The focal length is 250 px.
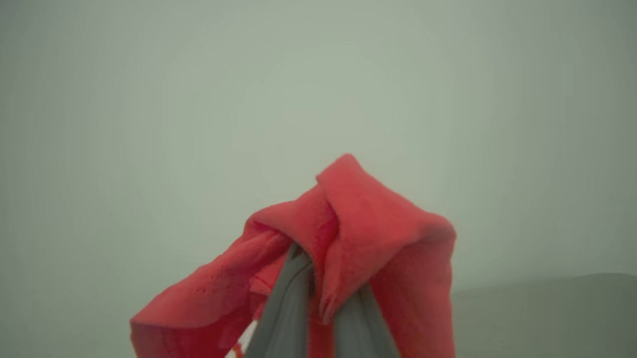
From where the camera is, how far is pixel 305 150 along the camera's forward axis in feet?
2.20

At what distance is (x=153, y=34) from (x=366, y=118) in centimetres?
57.3

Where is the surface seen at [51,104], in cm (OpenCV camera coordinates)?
(-65.4, -23.0, 57.1)

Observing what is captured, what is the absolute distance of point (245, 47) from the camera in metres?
0.61

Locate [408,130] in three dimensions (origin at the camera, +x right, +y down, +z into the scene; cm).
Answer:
(25.6, -19.0, 68.8)

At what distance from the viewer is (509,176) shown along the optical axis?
0.62 meters

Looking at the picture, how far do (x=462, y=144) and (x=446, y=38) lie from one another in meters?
0.29

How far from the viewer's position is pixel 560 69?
585mm

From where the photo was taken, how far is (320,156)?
2.218 feet

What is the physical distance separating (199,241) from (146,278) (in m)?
0.18

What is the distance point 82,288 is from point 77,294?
2.4 centimetres

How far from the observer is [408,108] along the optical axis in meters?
0.68

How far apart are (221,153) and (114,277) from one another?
44.0 cm

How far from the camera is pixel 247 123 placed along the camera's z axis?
642 mm

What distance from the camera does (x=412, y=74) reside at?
0.66m

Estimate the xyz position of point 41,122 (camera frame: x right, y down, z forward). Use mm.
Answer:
(-680, -186, 572)

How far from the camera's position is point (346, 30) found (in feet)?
2.08

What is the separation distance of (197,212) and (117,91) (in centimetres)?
35.2
